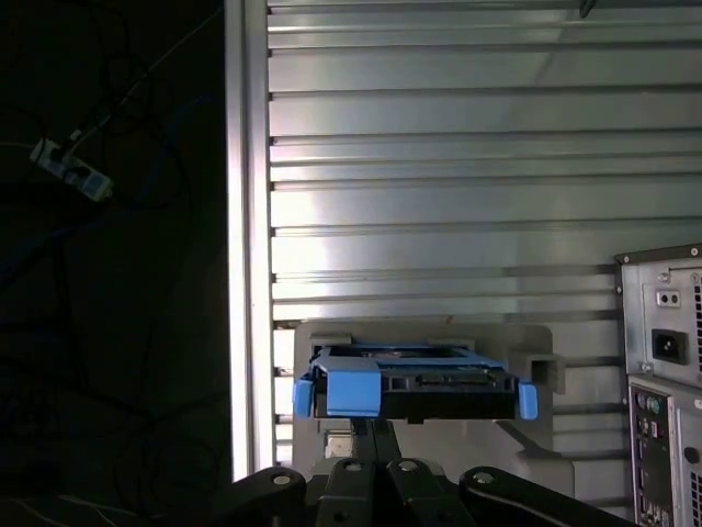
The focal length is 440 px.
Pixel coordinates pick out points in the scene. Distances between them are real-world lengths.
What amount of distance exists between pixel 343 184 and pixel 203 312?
92.5 centimetres

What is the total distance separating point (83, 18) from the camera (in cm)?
122.1

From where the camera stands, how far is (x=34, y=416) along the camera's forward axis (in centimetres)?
116.8

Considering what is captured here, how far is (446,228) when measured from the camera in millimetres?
375

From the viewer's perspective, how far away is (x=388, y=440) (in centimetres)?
13.7

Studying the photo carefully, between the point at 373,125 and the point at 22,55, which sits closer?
the point at 373,125

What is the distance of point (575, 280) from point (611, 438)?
0.14 meters

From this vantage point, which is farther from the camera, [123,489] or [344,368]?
[123,489]

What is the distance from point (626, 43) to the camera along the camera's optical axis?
15.13 inches

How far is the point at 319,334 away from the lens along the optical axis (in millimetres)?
357

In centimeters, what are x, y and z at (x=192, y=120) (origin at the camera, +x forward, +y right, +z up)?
(121.8, -44.8, 42.1)

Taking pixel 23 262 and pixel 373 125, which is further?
pixel 23 262

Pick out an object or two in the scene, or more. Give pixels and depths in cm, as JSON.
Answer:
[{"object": "power strip", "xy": [72, 169], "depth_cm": 118.5}, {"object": "pale grey holder", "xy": [528, 340], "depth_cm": 36.6}, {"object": "blue bracket", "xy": [352, 393], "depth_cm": 21.0}]

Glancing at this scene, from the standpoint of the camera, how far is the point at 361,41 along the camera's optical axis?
383 mm

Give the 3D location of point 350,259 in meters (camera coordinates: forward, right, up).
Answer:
(0.373, -0.001, 0.008)

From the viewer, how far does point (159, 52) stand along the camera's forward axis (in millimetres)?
1226

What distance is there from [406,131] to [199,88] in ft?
3.44

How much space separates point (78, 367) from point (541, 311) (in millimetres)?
1235
